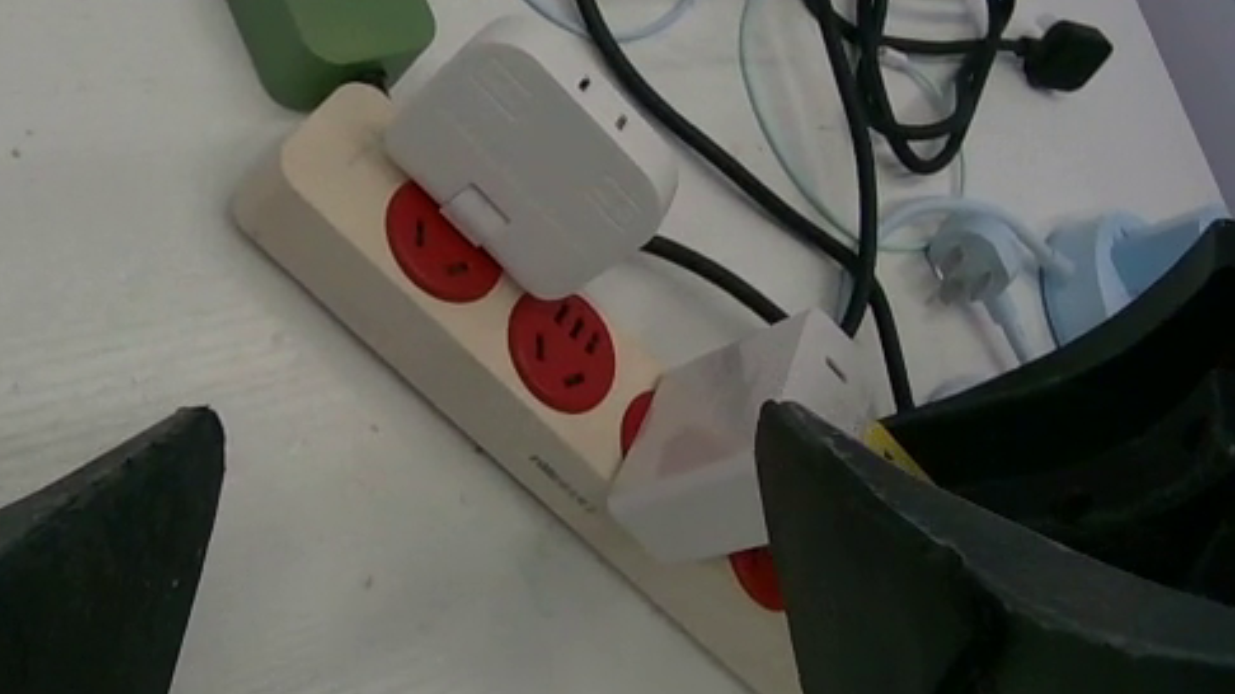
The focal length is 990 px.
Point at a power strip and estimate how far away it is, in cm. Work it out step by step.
Location: (537, 380)
Opposite edges: (509, 468), (632, 343)
Apparent size = √((632 - 509)² + (468 - 343)²) = 175 px
True size ≈ 5.0 cm
Depth = focal length · true size / apparent size = 990 · 5.0 / 175 = 28.3 cm
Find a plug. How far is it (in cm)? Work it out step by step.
Location: (1063, 62)
Opposite edges: (1020, 55), (1109, 55)
Apparent size = 1109 - 1020 = 89 px
True size ≈ 4.8 cm
Depth = focal length · true size / apparent size = 990 · 4.8 / 89 = 53.4 cm
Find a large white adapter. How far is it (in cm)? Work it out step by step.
Location: (532, 151)
Opposite edges: (448, 60), (632, 253)
Apparent size = √((632 - 448)² + (253 - 60)²) = 267 px
True size ≈ 6.4 cm
Depth = focal length · true size / apparent size = 990 · 6.4 / 267 = 23.7 cm
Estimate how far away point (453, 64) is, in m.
0.228
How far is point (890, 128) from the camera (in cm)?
42.2
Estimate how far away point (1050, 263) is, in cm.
48.3
